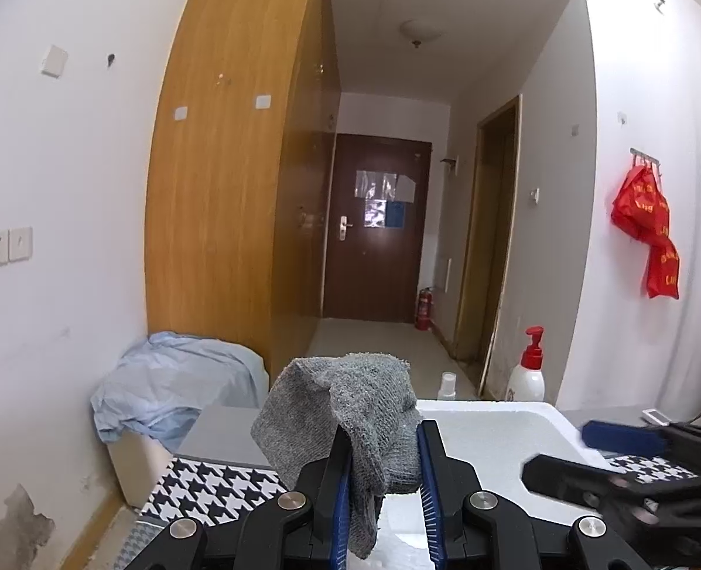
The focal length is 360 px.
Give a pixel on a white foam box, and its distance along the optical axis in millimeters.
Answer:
(501, 417), 264 millimeters

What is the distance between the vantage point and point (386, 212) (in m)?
3.87

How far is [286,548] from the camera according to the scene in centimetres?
6.1

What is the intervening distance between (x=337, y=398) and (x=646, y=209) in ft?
5.27

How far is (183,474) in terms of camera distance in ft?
1.22

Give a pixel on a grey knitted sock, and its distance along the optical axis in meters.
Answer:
[348,429], 0.087 meters

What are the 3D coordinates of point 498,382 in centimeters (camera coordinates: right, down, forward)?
(91.4, 59.0, 204.4)

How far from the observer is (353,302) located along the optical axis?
4.01 metres

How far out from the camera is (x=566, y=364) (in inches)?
52.97

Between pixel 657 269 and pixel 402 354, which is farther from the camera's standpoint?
pixel 402 354

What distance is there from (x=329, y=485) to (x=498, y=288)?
2.37 meters

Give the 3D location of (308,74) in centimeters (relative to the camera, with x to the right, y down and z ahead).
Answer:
(-23.2, -106.7, 158.7)

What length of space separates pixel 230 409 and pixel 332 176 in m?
3.55

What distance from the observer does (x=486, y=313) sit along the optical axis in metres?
2.60

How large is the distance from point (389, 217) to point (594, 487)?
387.7 cm

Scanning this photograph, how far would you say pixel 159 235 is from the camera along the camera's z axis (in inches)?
54.08

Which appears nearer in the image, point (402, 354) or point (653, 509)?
point (653, 509)

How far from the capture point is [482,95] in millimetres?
2645

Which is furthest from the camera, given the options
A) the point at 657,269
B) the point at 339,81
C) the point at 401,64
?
the point at 339,81
